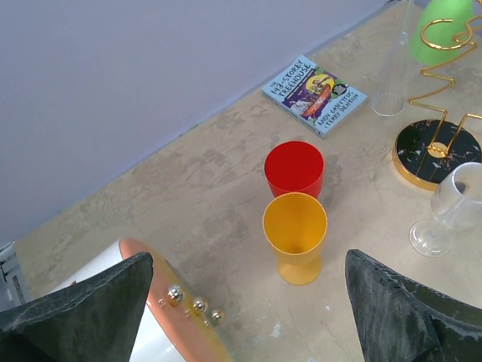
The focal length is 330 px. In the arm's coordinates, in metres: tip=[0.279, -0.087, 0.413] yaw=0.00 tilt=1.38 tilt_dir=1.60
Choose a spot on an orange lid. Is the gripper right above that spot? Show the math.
Orange lid: at (188, 330)
Going straight down, the gripper lands at: (294, 357)
Error right in the image ~ -0.093 m
Error up in the image ~ 0.004 m
Image right, in the arm's axes = (cos(yaw), sin(yaw)) = (cos(0.00), sin(0.00)) = (1.000, 0.000)
Image up, in the arm's axes = (-sin(yaw), cos(yaw)) = (0.000, 1.000)
Move = error right * image right + error up * image up = -0.093 * (1.000, 0.000) + 0.004 * (0.000, 1.000) = (-0.093, 0.004) m
New position = tip + move = (0.279, -0.087) + (-0.093, 0.004) = (0.186, -0.083) m
Distance to move = sqrt((-0.093)**2 + 0.004**2) = 0.093 m
Lined up (within 0.02 m)? 0.093 >= 0.02, so no
